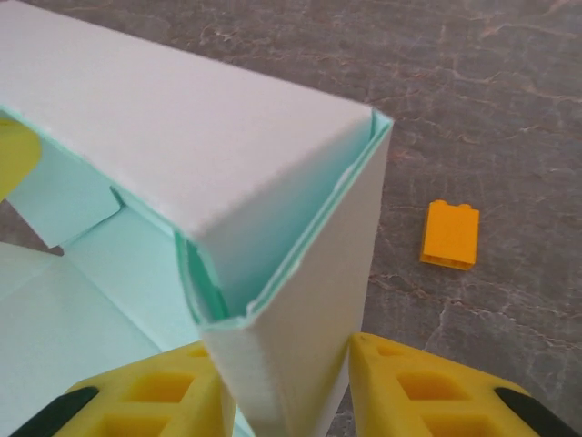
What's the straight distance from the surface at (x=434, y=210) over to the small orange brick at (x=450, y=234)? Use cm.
About 2 cm.
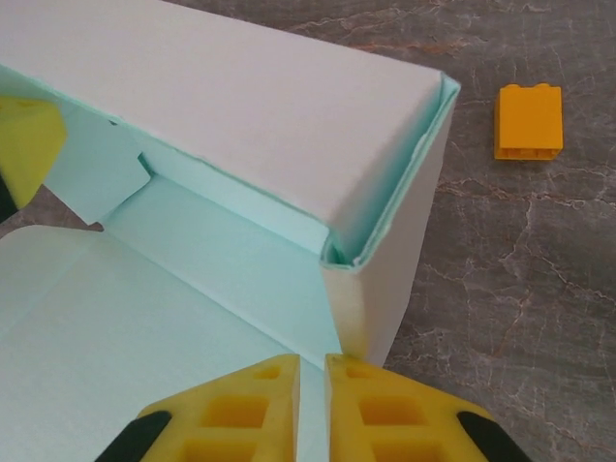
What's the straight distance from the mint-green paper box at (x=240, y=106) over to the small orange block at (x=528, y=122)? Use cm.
About 20 cm.
